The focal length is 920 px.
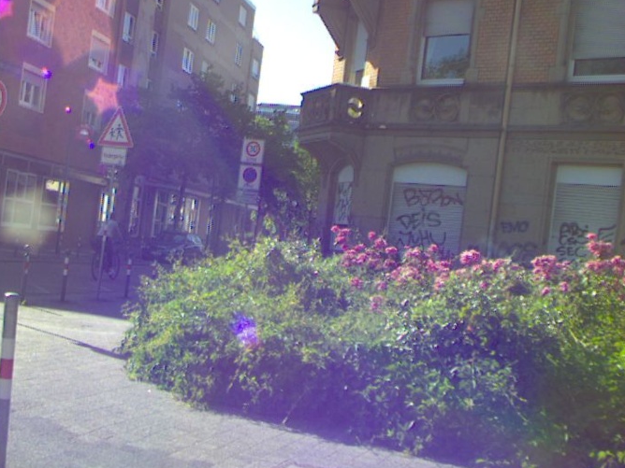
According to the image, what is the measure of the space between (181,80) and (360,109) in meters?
36.4

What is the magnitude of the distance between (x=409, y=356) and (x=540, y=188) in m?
11.7

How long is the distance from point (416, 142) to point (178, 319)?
12556 millimetres

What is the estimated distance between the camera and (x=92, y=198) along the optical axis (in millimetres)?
43449

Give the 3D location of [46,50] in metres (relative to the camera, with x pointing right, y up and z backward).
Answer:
(-10.99, 7.35, -37.04)

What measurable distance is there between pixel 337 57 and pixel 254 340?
53.0 ft

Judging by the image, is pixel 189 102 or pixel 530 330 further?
pixel 189 102

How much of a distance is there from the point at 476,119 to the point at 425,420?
13081 millimetres

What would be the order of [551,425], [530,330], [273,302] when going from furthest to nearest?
[273,302], [530,330], [551,425]

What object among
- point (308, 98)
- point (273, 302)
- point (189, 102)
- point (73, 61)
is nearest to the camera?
point (273, 302)

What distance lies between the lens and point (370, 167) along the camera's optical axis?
68.8 ft

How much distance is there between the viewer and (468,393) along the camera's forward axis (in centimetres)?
731

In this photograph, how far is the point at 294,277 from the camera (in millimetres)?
9275

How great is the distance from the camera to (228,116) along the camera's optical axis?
48.2 m

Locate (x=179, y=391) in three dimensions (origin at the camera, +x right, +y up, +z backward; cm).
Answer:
(-115, -131, -785)

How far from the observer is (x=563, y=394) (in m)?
7.28

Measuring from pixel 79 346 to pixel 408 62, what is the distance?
12478 mm

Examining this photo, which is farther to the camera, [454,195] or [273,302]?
[454,195]

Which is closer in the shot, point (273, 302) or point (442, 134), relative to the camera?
point (273, 302)

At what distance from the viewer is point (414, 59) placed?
20.6 m

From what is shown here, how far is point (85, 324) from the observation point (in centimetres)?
1269

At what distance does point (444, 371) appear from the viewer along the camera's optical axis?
7.64 meters

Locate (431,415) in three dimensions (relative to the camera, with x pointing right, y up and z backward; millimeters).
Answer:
(858, -1307, -7227)
